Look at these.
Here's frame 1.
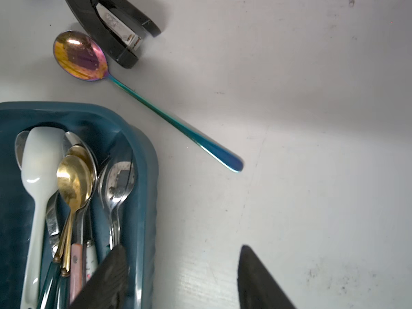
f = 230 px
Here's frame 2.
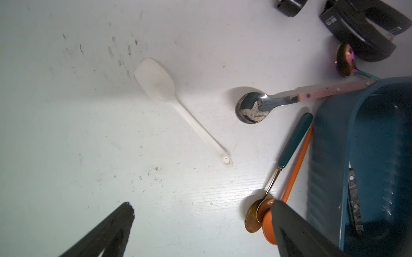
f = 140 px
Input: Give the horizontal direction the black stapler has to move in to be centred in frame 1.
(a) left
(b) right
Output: b
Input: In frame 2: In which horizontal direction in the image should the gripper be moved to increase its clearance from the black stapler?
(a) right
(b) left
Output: b
